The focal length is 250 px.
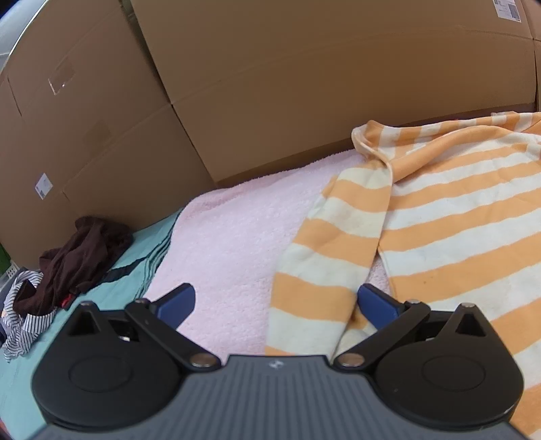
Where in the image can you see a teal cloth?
(20,369)

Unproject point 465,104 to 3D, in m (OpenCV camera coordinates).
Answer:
(0.306, -0.196, 0.291)

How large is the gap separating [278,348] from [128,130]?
1.318ft

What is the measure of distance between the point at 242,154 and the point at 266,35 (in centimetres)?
17.8

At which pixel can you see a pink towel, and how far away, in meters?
(243, 237), 0.262 meters

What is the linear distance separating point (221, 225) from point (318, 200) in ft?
0.405

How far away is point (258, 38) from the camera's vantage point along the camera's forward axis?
0.260 m

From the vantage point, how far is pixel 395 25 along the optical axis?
0.235 meters

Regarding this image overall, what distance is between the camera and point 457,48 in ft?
0.777

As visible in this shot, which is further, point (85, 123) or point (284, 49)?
point (85, 123)

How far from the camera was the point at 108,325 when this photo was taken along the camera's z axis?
71 mm

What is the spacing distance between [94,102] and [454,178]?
20.68 inches

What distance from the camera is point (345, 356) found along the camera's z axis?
0.063m

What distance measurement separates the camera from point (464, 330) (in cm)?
7.3

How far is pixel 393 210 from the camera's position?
0.200 m

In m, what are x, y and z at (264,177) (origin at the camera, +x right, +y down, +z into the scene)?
(-0.020, -0.067, 0.360)

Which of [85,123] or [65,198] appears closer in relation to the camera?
[85,123]

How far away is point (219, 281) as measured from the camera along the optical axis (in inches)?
8.65

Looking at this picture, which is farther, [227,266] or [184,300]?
[227,266]
